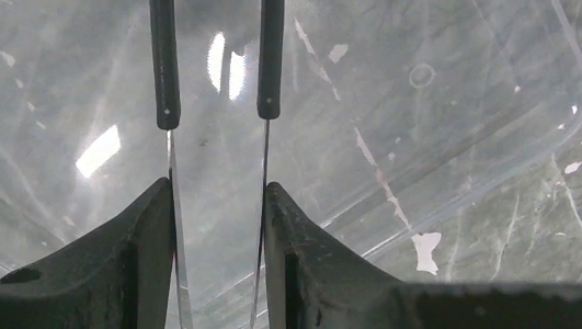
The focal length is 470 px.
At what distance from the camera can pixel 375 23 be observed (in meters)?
0.19

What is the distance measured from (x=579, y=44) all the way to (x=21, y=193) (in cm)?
25.1

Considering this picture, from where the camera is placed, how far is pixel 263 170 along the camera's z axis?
0.715ft

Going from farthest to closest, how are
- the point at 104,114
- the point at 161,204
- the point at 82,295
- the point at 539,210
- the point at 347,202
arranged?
the point at 539,210, the point at 347,202, the point at 104,114, the point at 161,204, the point at 82,295

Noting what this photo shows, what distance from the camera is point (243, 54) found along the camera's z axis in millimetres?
184

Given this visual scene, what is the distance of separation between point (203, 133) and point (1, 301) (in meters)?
0.16

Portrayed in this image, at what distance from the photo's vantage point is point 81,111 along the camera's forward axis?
185 mm

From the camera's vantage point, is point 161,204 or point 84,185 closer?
point 161,204

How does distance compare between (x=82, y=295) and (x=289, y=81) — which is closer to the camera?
(x=82, y=295)

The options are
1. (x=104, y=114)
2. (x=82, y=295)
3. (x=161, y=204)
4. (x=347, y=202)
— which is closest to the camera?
(x=82, y=295)

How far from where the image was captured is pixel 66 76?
175mm

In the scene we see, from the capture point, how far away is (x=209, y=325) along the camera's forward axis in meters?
0.27

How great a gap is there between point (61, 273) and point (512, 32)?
0.635ft

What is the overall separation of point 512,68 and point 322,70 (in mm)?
83

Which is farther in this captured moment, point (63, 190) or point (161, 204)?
point (63, 190)

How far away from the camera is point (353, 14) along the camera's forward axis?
7.22 inches

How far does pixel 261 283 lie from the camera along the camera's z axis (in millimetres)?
261

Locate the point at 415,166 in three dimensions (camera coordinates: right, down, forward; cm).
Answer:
(5.8, 0.0, 23.3)

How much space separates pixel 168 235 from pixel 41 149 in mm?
103

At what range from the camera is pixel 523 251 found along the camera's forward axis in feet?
0.93

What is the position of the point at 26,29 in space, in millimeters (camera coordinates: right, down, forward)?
(-98, -50, 162)

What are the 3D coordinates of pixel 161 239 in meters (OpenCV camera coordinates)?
(-0.031, 0.018, 0.113)

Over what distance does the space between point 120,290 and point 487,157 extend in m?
0.20
